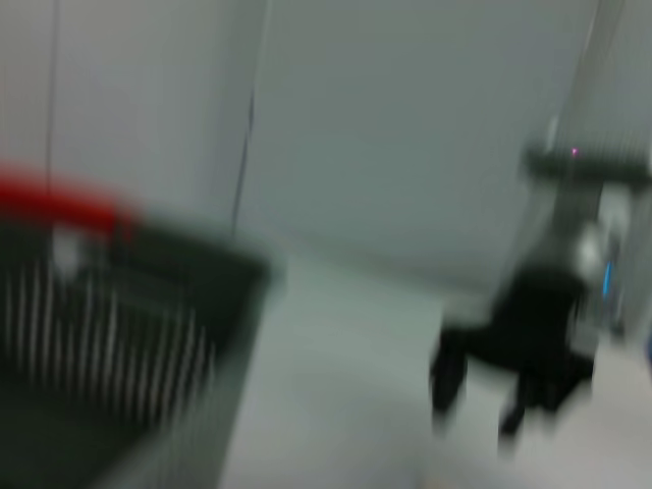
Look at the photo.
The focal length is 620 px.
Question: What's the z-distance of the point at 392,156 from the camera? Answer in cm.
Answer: Approximately 83.9 cm.

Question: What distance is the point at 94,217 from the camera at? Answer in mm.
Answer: Approximately 419 mm.

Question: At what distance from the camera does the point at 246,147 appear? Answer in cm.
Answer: Approximately 87.8 cm.

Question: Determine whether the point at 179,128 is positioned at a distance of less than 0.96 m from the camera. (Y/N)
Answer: Y.

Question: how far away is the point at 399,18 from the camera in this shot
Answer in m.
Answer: Approximately 0.781 m.

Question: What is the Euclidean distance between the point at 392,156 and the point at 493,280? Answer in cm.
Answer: Approximately 22.4 cm.

